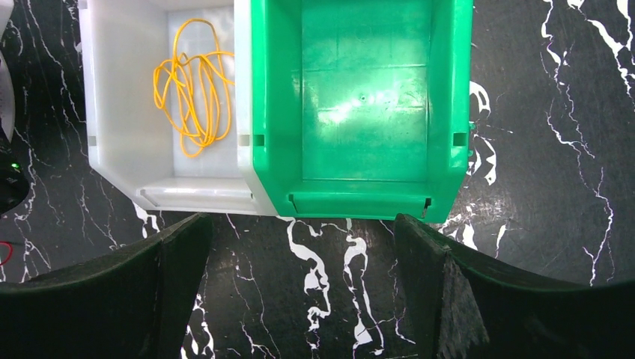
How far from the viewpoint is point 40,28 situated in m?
0.311

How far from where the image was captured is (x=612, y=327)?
0.144 ft

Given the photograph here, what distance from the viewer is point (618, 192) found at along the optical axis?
226 millimetres

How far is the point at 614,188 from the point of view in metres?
0.227

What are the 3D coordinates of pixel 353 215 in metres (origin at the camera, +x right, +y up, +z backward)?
(0.026, -0.024, -0.233)

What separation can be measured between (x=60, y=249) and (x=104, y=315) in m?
0.345

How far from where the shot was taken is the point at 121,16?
231mm

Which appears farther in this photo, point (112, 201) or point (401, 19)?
point (112, 201)

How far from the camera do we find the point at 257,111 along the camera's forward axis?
0.192 m

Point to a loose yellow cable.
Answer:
[192,86]

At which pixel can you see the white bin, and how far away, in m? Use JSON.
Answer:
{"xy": [113, 149], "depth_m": 0.228}

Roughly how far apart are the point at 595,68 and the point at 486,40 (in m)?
0.074

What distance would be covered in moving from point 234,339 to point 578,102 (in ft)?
1.119

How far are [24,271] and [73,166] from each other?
0.455 ft

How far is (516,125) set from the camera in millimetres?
235

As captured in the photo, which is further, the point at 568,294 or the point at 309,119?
the point at 309,119

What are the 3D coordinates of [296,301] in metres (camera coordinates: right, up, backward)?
(-0.019, -0.104, -0.286)

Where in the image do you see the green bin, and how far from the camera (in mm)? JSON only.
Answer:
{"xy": [367, 188], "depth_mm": 234}

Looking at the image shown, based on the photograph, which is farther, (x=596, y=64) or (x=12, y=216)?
(x=12, y=216)

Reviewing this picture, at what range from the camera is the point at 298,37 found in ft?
0.813
